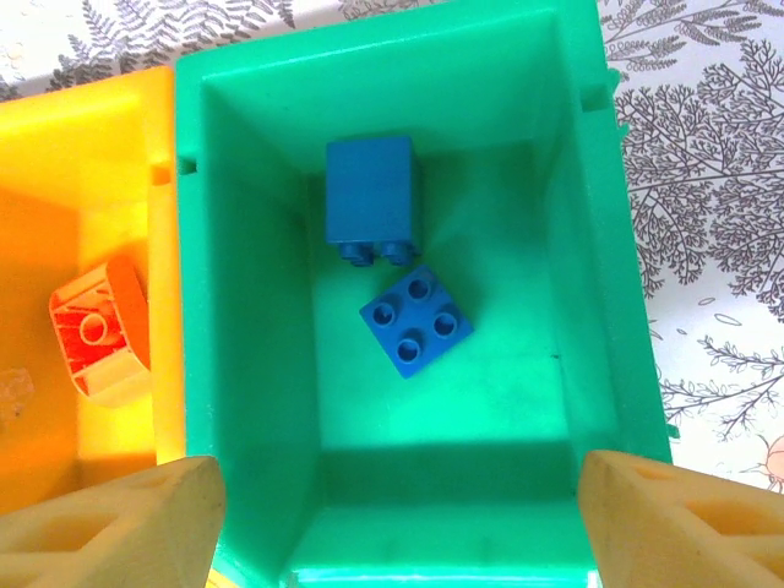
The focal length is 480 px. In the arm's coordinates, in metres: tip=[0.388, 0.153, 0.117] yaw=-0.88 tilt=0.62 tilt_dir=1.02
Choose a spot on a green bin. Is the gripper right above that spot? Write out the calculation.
Green bin: pixel (245, 306)
Where the gripper would land: (454, 417)
Error right in the picture ≈ -0.056 m
Error up in the picture ≈ 0.040 m
Picture right, in the arm's axes = (cos(yaw), sin(yaw)) = (cos(-0.88), sin(-0.88)) = (0.637, -0.771)
Picture up, in the arm's axes = (-sin(yaw), cos(yaw)) = (0.771, 0.637)
Move = error right × picture right + error up × picture up = -0.056 × (0.637, -0.771) + 0.040 × (0.771, 0.637) = (-0.005, 0.069) m
New position = tip + move = (0.388, 0.153) + (-0.005, 0.069) = (0.383, 0.222) m
Length of the move = √((-0.005)² + 0.069²) = 0.069 m
Lined up (within 0.02 m)? 0.069 ≥ 0.02, so no
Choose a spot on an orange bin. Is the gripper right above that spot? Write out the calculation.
Orange bin: pixel (49, 221)
Where the gripper would land: (454, 417)
Error right in the picture ≈ -0.180 m
Error up in the picture ≈ 0.088 m
Picture right, in the arm's axes = (cos(yaw), sin(yaw)) = (cos(-0.88), sin(-0.88)) = (0.637, -0.771)
Picture up, in the arm's axes = (-sin(yaw), cos(yaw)) = (0.771, 0.637)
Move = error right × picture right + error up × picture up = -0.180 × (0.637, -0.771) + 0.088 × (0.771, 0.637) = (-0.047, 0.195) m
New position = tip + move = (0.388, 0.153) + (-0.047, 0.195) = (0.341, 0.348) m
Length of the move = √((-0.047)² + 0.195²) = 0.201 m
Lined up (within 0.02 m)? 0.201 ≥ 0.02, so no
